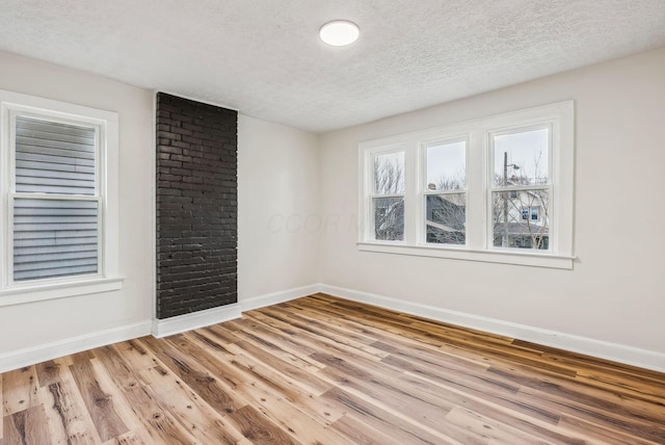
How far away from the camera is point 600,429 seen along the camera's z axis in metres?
2.01

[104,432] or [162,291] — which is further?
[162,291]

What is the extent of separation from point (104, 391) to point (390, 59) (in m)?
3.53

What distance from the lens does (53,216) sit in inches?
121

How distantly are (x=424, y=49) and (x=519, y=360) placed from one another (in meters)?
2.83

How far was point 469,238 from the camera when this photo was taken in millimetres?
3840

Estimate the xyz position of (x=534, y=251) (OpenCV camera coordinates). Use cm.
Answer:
(210, 30, 341)

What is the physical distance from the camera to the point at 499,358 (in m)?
2.99

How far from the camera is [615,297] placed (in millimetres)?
2908

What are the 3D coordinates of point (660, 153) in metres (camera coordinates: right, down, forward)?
(2.71, -0.57, 2.70)

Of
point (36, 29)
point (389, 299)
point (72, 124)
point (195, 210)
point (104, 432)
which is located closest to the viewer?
point (104, 432)

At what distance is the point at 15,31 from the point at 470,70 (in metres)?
3.73

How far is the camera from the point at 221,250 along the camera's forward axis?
162 inches

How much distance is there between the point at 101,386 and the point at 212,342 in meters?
1.03

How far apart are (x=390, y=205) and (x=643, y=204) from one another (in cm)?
266

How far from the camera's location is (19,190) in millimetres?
2895

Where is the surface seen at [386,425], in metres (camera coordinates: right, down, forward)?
(0.34, 1.28, 2.07)

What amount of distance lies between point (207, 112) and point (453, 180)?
3121 mm

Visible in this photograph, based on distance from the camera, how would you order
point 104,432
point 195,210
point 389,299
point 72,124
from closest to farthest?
point 104,432, point 72,124, point 195,210, point 389,299

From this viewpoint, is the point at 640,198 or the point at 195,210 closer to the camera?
the point at 640,198

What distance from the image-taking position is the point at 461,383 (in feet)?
8.45

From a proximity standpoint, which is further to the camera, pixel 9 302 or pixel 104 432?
pixel 9 302

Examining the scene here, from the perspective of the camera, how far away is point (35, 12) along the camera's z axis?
2240 millimetres
